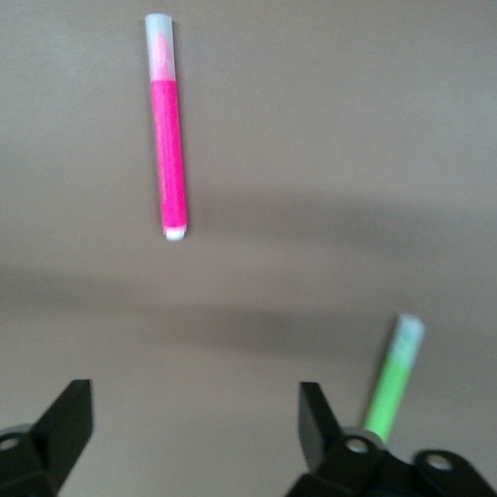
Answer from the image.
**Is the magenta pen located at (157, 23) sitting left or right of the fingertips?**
I'd say left.

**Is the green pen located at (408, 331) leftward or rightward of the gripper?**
For the green pen located at (408, 331), it's right.

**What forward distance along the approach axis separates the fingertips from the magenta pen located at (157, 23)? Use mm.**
91 mm or so.

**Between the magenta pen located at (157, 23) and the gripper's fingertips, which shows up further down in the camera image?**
The gripper's fingertips are further down in the camera image.

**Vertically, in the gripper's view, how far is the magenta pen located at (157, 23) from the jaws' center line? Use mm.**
Should be 183 mm up.

